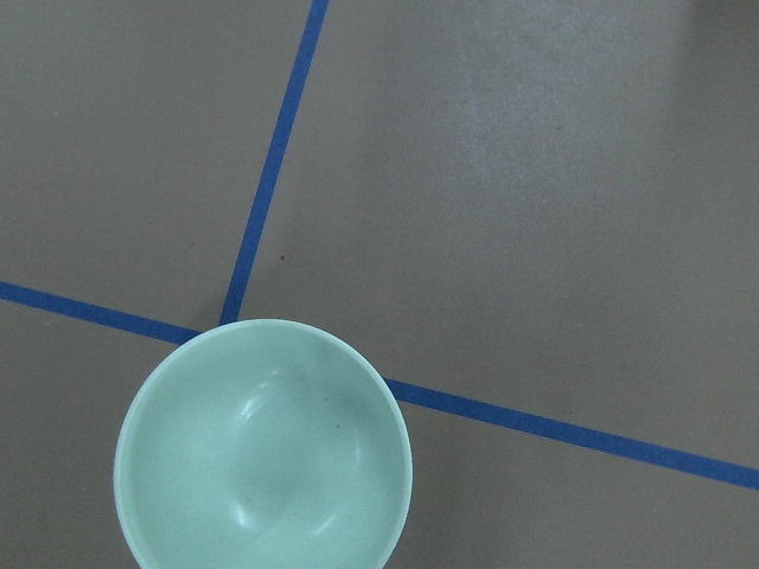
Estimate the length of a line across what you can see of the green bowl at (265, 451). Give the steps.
True size ≈ 13.1 cm
Edge pixels: (118, 444), (408, 444)
Apparent size = 408 − 118 = 290 px
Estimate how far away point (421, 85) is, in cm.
31.8
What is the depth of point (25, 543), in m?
0.303
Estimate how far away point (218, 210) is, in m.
0.318
